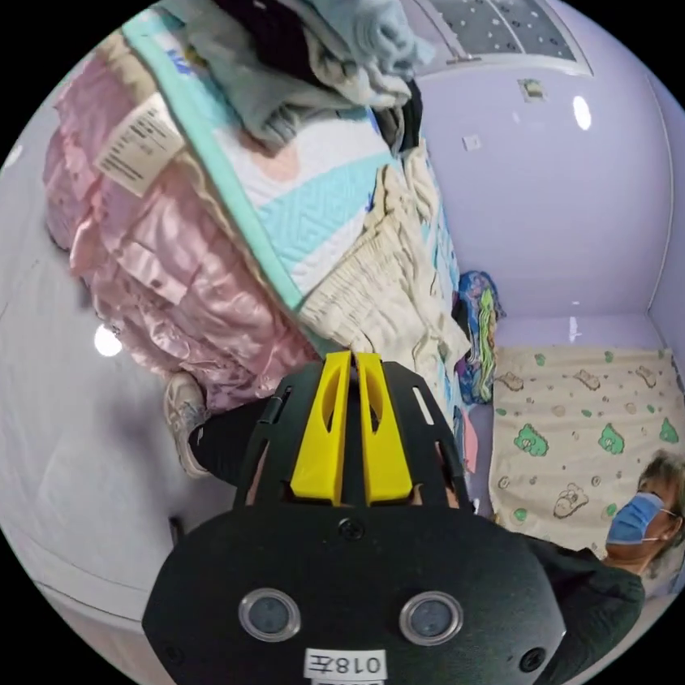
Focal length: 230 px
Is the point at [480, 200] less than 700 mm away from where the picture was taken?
No
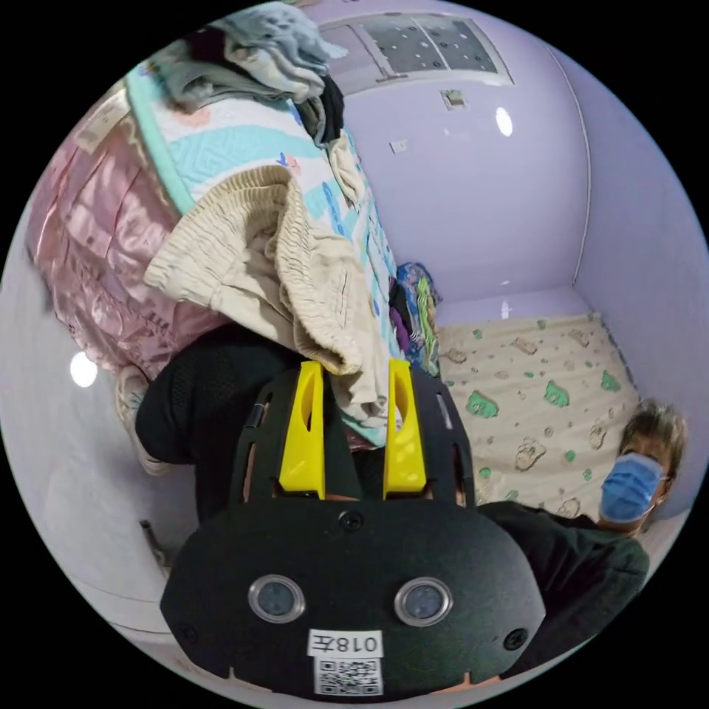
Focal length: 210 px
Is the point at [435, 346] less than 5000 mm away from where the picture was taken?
Yes
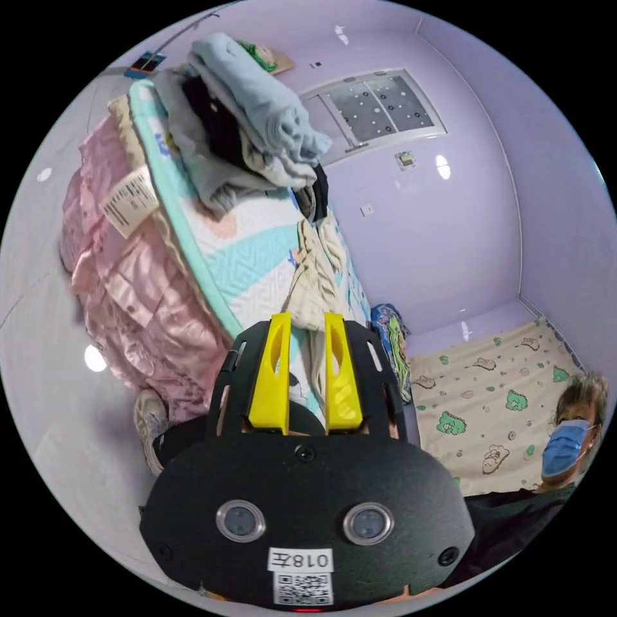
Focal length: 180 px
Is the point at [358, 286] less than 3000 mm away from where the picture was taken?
Yes
